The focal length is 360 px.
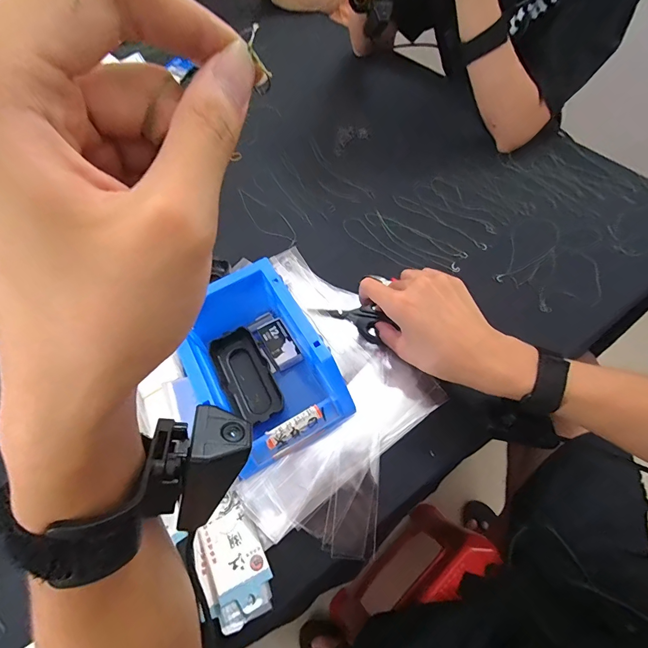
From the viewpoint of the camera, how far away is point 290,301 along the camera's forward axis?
373 mm

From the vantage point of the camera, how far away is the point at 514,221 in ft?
1.70

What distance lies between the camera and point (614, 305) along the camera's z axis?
1.440 feet

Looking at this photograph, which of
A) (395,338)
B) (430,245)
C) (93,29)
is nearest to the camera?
(93,29)

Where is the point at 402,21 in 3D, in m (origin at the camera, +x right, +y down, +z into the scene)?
(0.184, -0.711, 0.847)

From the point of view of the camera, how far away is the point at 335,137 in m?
0.65

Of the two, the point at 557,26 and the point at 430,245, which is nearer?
the point at 430,245

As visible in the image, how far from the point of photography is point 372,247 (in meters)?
0.51

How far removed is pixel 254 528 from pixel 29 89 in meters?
0.35

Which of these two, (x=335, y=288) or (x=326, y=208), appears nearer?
(x=335, y=288)

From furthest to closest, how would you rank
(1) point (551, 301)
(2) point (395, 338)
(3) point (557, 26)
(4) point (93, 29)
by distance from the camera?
(3) point (557, 26) > (1) point (551, 301) > (2) point (395, 338) > (4) point (93, 29)

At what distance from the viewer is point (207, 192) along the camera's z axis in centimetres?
10.8

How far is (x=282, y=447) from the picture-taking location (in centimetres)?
33.9

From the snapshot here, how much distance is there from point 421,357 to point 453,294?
6.7 centimetres

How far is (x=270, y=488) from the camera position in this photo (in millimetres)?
338

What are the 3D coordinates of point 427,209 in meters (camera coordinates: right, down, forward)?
(0.155, -0.172, 0.543)

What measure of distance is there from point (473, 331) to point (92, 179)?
1.002 feet

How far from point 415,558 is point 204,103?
2.724 ft

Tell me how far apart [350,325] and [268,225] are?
21.6cm

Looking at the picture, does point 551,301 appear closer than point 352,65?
Yes

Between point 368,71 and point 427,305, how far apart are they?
735 mm

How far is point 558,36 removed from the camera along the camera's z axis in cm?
64.3

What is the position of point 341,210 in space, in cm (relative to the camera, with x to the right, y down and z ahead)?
(2.7, -17.1, 54.3)
